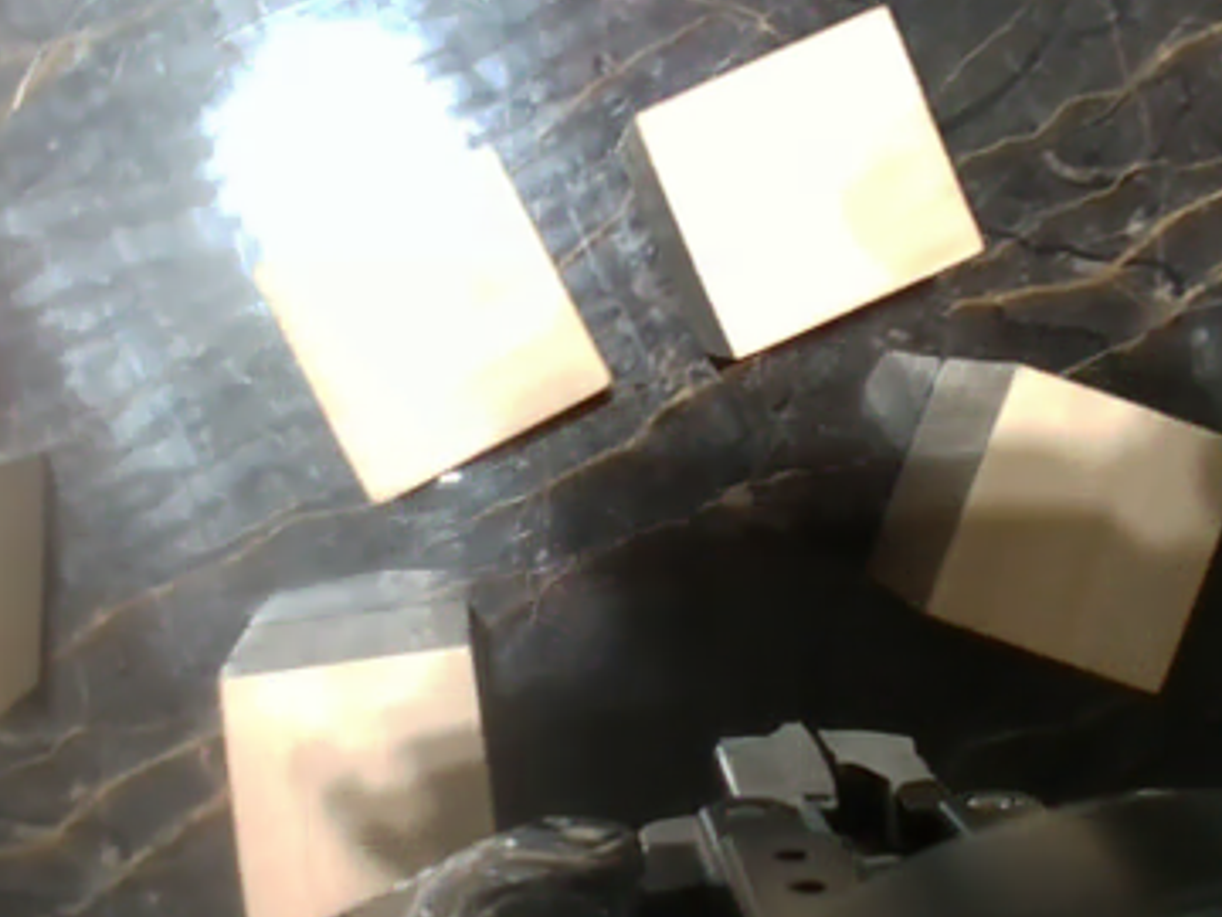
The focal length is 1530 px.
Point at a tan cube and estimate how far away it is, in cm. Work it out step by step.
Location: (1064, 494)
Opposite edges: (907, 464), (1204, 572)
Apparent span = √((1204 − 907)² + (572 − 464)²) = 316 px
Real span ≈ 6.1 cm
Depth = focal length × real span ÷ apparent span = 1530 × 6.1 ÷ 316 = 29.5 cm
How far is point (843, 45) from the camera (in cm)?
28.0
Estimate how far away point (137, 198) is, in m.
0.32
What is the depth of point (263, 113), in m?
0.32
